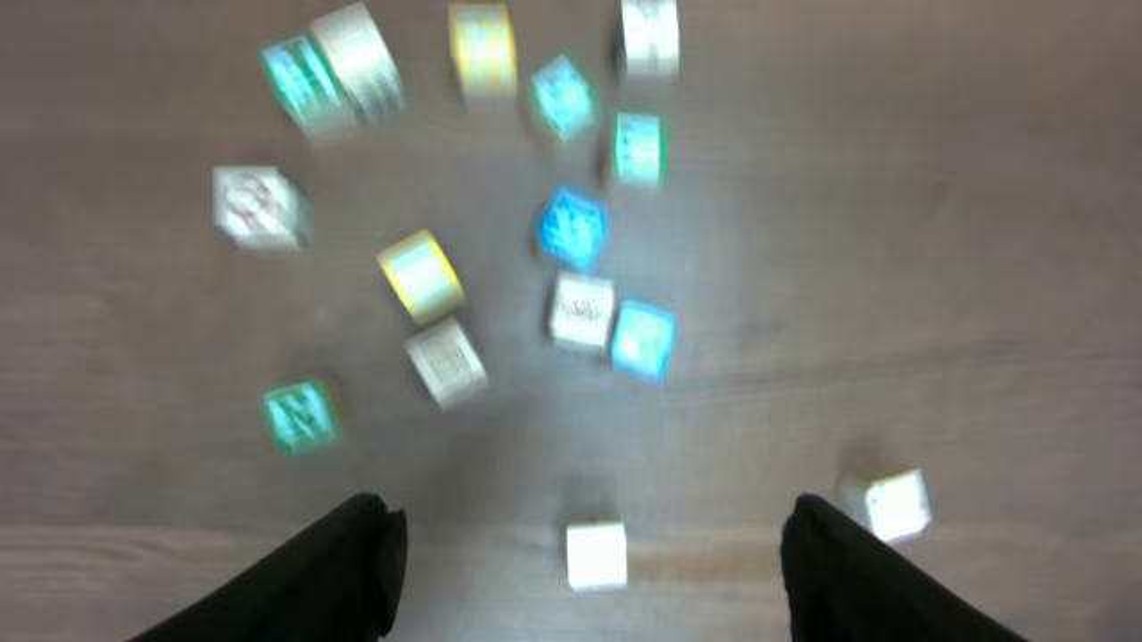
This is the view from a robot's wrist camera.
(1) Sliding the blue-faced cube at <639, 346> toward the green-bordered cube at <298, 407>? Push it right or left, as the camera sees it?
(1) left (2) right
Solution: (1)
(2) For someone standing behind the camera and looking the same way, is the green-bordered cube at <298, 407> to their right or left?
(1) right (2) left
Solution: (2)
